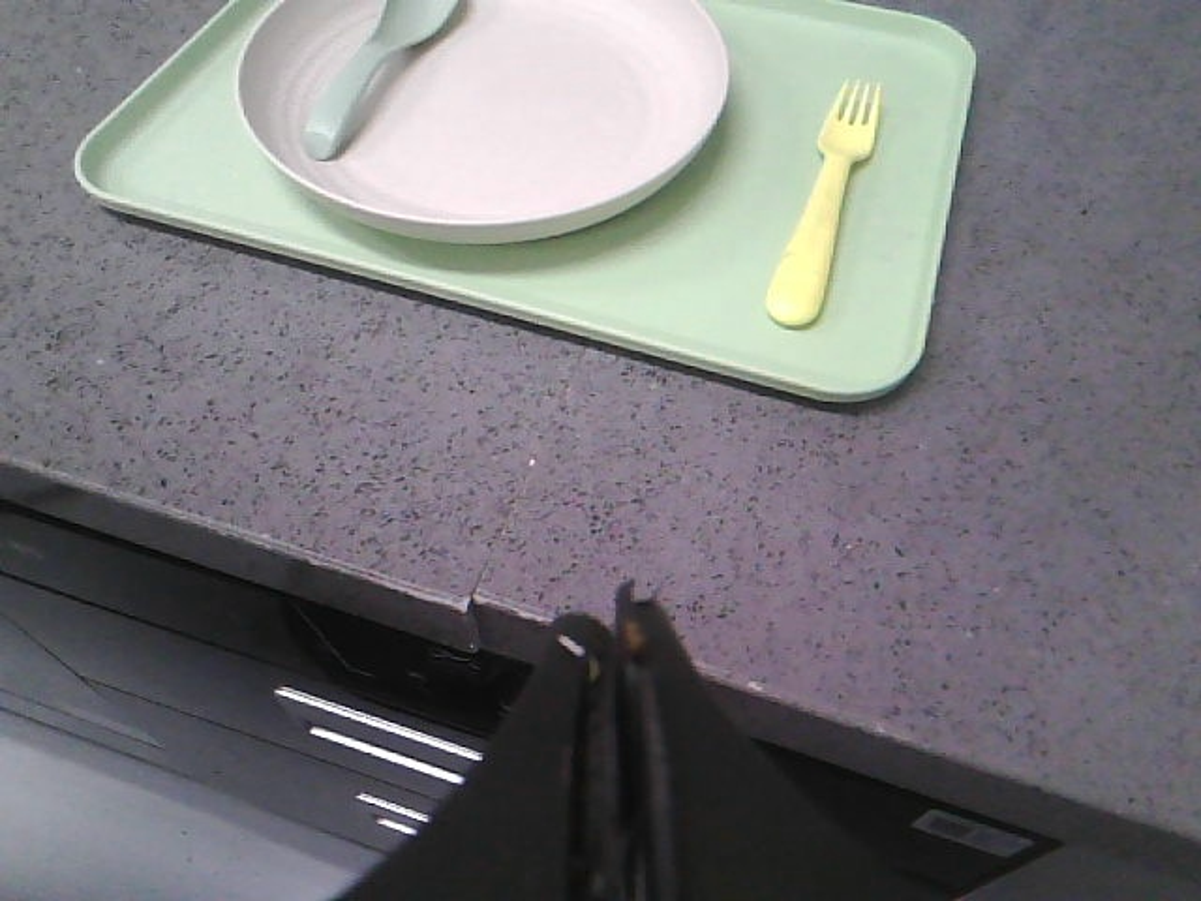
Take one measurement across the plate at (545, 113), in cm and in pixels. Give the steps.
Actual size ≈ 20.7 cm
Edges: (244, 122), (715, 122)
Size in pixels = 715 − 244 = 471 px
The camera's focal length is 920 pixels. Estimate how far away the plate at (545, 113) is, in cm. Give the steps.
Depth = focal length × actual size ÷ size in pixels = 920 × 20.7 ÷ 471 = 40.4 cm
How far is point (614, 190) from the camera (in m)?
0.377
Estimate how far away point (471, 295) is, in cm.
37.5
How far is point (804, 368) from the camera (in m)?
0.366
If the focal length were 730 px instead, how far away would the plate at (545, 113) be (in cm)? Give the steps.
Depth = focal length × actual size ÷ size in pixels = 730 × 20.7 ÷ 471 = 32.1 cm
